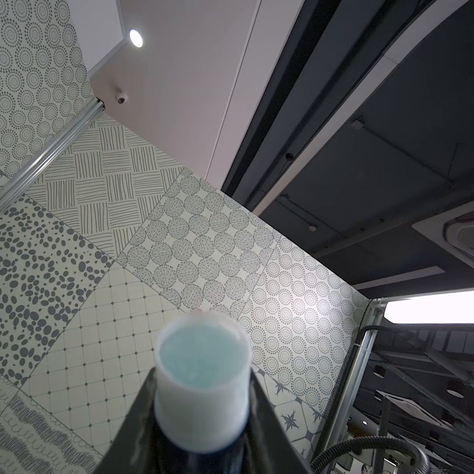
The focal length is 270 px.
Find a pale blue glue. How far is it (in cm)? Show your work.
Location: (201, 352)
Opposite edges: (159, 356), (243, 356)
Apparent size = 243 - 159 = 84 px
Physical size ≈ 2.1 cm
Depth = focal length × physical size / apparent size = 270 × 2.1 / 84 = 6.8 cm
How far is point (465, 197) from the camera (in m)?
1.761
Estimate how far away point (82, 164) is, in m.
0.817
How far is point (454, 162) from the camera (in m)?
2.308
